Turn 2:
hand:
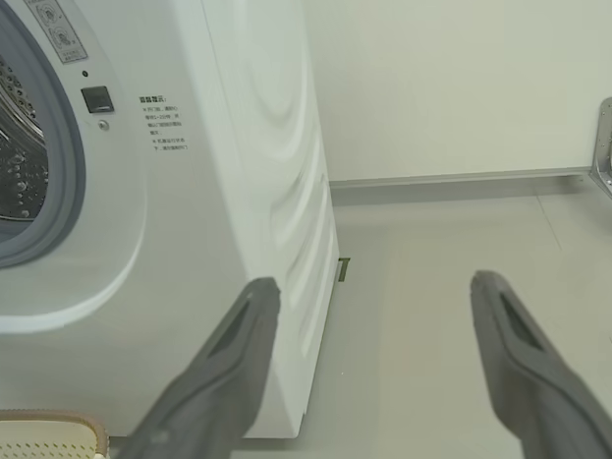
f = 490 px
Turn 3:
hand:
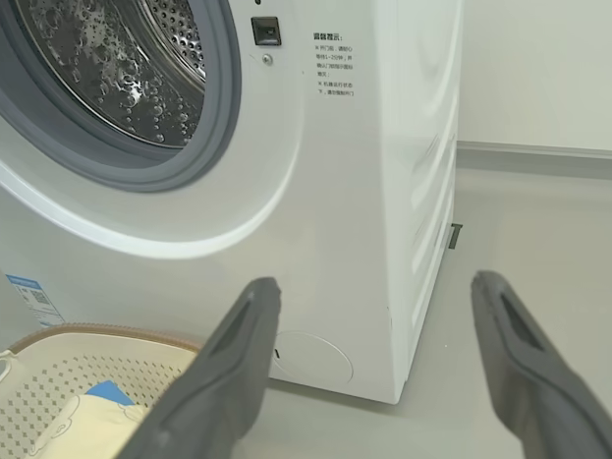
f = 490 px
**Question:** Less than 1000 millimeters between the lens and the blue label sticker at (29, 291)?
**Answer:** Yes.

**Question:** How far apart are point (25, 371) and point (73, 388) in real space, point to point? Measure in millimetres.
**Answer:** The distance from point (25, 371) to point (73, 388) is 63 millimeters.

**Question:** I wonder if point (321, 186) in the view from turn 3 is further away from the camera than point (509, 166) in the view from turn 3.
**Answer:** No.

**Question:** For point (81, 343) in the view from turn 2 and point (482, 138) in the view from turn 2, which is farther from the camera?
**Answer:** Between point (81, 343) in the view from turn 2 and point (482, 138) in the view from turn 2, the more distant from the lens is point (482, 138) in the view from turn 2.

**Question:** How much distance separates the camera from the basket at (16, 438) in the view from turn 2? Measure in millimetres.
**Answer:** The basket at (16, 438) in the view from turn 2 sits 611 millimeters from the camera.

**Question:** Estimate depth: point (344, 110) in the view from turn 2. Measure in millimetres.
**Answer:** Judging by eye, point (344, 110) in the view from turn 2 is 1017 millimeters from the camera.

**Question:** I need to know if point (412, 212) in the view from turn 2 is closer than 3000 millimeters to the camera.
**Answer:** Yes.

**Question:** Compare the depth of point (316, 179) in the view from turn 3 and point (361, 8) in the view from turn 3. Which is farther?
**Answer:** Of the two, point (316, 179) in the view from turn 3 and point (361, 8) in the view from turn 3, the farther is point (316, 179) in the view from turn 3.

